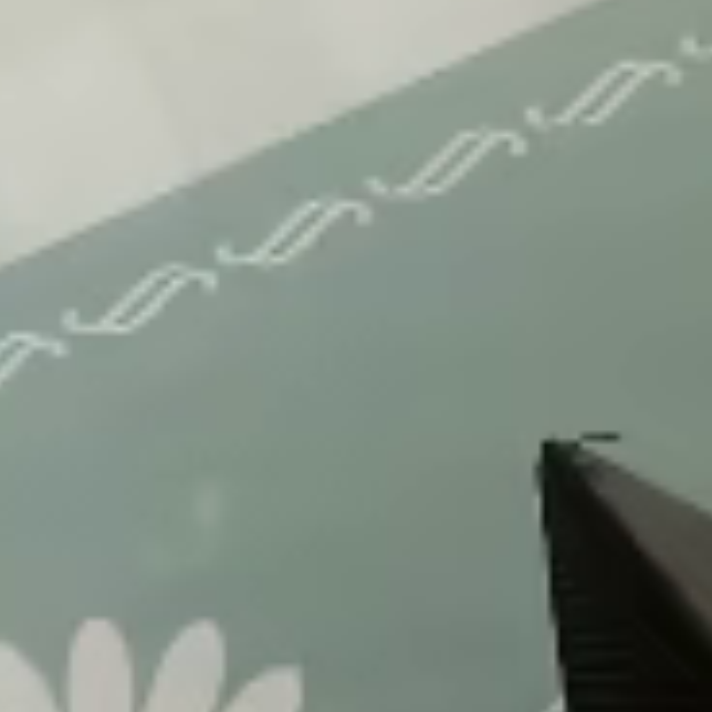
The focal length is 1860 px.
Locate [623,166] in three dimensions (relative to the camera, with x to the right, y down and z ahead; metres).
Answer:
(0.055, -0.039, 0.387)

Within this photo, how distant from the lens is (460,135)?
0.386m

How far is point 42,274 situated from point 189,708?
9.5cm

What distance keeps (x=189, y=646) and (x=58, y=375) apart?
62 millimetres

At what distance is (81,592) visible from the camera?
388 mm

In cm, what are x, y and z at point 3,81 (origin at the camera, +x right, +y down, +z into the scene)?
(-7.3, -5.7, 38.1)

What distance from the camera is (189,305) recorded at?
38.5 cm

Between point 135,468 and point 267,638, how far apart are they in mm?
44

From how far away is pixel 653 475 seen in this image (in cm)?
39.2

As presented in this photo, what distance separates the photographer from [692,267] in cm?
38.9

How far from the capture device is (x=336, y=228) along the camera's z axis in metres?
0.386

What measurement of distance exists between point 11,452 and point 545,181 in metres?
0.124

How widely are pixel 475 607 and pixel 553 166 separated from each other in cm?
9.3

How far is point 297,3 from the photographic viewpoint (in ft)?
1.254

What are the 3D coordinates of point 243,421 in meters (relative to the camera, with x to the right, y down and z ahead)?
(-0.023, 0.014, 0.387)

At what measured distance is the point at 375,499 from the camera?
390 mm

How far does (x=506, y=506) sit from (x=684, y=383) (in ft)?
0.146

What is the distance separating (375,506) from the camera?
0.390 metres
